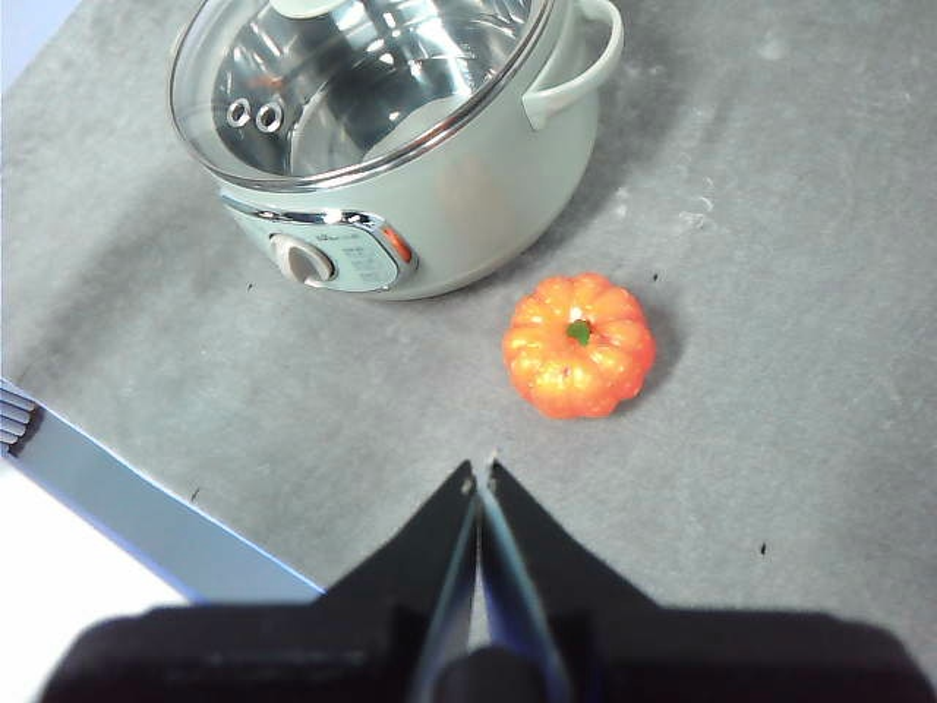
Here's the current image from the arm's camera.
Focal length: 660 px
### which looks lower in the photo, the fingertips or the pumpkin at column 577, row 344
The fingertips.

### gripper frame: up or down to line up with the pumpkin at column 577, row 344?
Down.

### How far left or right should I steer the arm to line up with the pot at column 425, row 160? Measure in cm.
Left by 2.6 cm.

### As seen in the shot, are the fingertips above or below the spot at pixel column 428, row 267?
Below.

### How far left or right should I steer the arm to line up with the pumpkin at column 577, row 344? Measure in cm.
Right by 5.2 cm.

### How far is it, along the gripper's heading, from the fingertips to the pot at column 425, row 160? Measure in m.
0.222 m.

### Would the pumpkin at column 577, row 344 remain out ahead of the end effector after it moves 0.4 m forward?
No.

